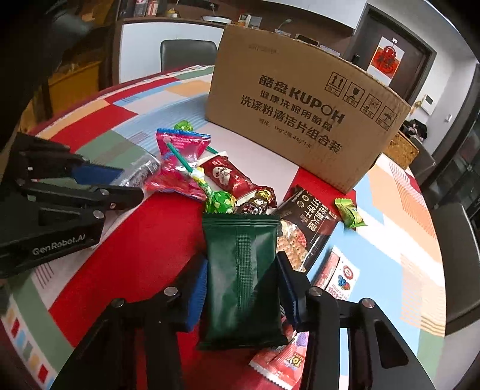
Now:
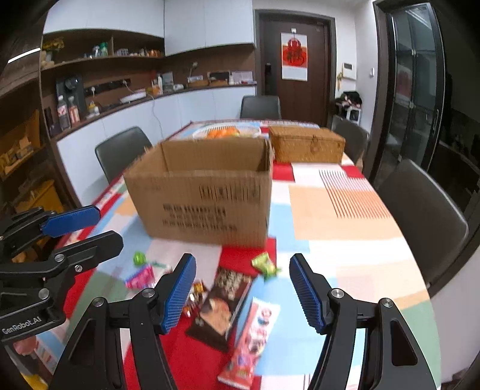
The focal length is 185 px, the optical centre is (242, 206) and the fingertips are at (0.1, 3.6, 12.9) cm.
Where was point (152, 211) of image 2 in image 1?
[238, 80]
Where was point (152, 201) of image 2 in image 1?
[250, 66]
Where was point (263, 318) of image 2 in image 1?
[344, 279]
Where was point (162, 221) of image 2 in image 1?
[241, 99]
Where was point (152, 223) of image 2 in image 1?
[223, 99]
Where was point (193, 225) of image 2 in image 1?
[284, 120]
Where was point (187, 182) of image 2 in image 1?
[321, 59]
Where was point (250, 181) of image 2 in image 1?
[393, 100]
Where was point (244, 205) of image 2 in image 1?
[369, 124]
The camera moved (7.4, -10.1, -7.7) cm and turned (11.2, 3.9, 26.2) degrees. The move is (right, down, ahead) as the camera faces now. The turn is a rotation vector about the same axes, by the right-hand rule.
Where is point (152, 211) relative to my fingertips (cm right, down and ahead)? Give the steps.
In image 1: (238, 80)
Lens distortion: too large to triangulate
Depth ~ 28.1 cm
Right of the camera ~ -14.9 cm
Down from the camera ~ 0.8 cm
From the fingertips = (right, down, depth) - fingertips = (-14.9, 0.8, 28.1) - (0.1, 3.6, 12.9) = (-15.0, -2.8, 15.2) cm
Would closing now pinch that exact spot? no
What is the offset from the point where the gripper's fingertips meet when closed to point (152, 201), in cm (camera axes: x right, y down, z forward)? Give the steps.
In image 1: (250, 66)
Lens distortion: too large to triangulate
Depth ~ 26.5 cm
Right of the camera ~ -14.0 cm
Down from the camera ~ -0.8 cm
From the fingertips = (right, down, depth) - fingertips = (-14.0, -0.8, 26.5) - (0.1, 3.6, 12.9) = (-14.1, -4.4, 13.6) cm
Would closing now pinch that exact spot? no
